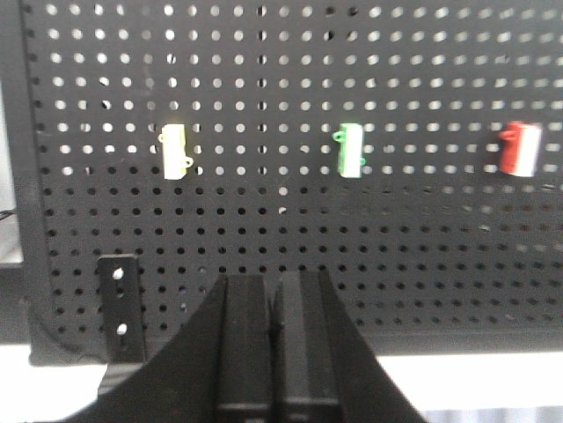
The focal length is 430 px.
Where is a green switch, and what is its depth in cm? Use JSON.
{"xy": [350, 134], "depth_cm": 30.8}
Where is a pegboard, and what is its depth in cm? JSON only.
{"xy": [438, 246], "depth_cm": 34.8}
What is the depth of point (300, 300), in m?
0.097
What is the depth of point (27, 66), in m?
0.303
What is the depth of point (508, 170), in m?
0.331
